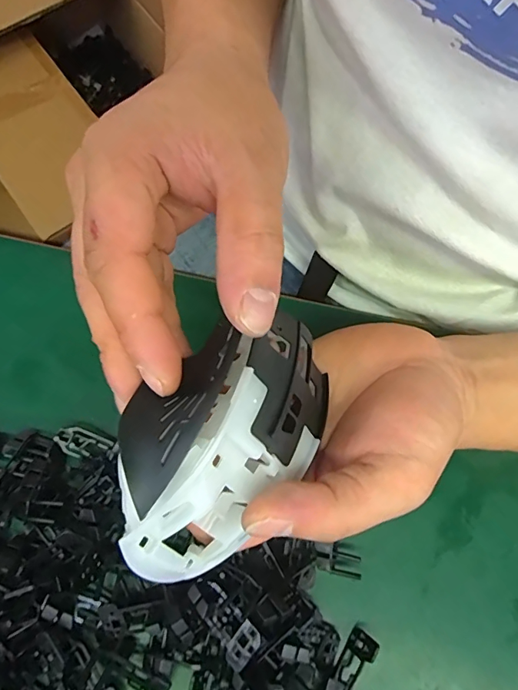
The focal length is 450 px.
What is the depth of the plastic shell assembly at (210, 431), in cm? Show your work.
Edges: (309, 329), (119, 550)
Physical span ≈ 11.2 cm
Span in pixels = sqrt((309 - 119)^2 + (550 - 329)^2) = 291 px
Distance from the camera = focal length * physical span / span in pixels = 450 * 11.2 / 291 = 17.3 cm
